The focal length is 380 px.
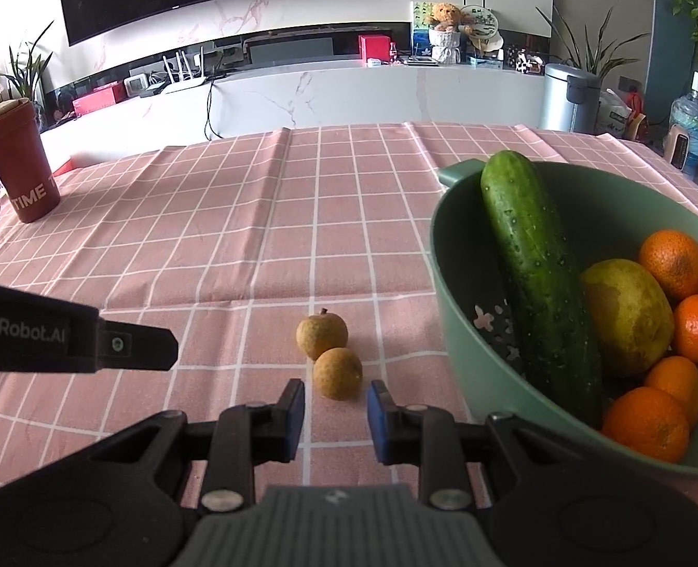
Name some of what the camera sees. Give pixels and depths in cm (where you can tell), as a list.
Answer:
- white counter (344,92): 148.1 cm
- green bowl (453,279)
- silver bin (570,97): 118.9 cm
- cucumber (536,268): 15.1 cm
- yellow-green pear (627,310): 14.5 cm

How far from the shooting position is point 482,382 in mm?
113

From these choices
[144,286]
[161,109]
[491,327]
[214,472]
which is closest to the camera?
[214,472]

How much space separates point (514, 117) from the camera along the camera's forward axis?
1572mm

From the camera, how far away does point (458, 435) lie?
0.268ft

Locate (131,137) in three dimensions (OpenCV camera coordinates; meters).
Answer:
(-0.982, -0.676, 1.484)

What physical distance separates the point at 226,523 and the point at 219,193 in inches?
14.05

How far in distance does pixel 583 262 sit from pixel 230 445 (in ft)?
0.758

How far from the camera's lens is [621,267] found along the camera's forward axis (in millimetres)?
160

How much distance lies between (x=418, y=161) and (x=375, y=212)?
11.7cm

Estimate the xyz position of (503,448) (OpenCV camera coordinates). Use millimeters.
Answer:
(32, 33, 70)

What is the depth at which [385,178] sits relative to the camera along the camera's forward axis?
366 millimetres

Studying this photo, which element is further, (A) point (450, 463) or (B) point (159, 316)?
(B) point (159, 316)

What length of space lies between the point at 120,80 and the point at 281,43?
2.769 ft

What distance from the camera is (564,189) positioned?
205 mm

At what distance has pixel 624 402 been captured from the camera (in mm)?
129

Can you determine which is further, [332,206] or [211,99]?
[211,99]

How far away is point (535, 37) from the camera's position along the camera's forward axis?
1507mm
